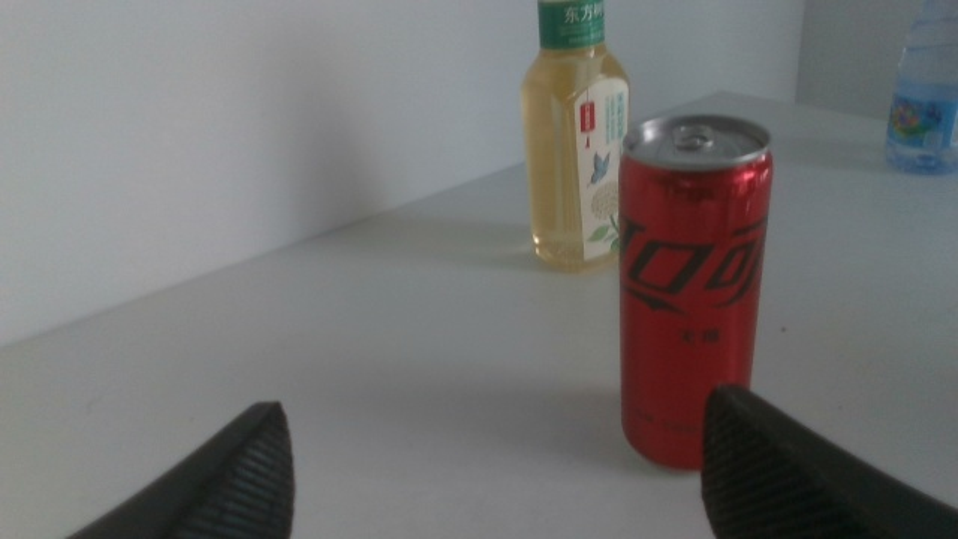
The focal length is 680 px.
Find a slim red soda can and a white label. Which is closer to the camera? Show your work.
Slim red soda can: pixel (696, 157), depth ≈ 25.0 cm
White label: pixel (603, 99), depth ≈ 43.2 cm
Comparison: 25.0 < 43.2
Answer: slim red soda can
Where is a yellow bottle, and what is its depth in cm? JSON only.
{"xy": [577, 81], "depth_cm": 42.4}
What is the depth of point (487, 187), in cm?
65.1
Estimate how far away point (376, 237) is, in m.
0.580
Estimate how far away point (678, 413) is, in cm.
29.3
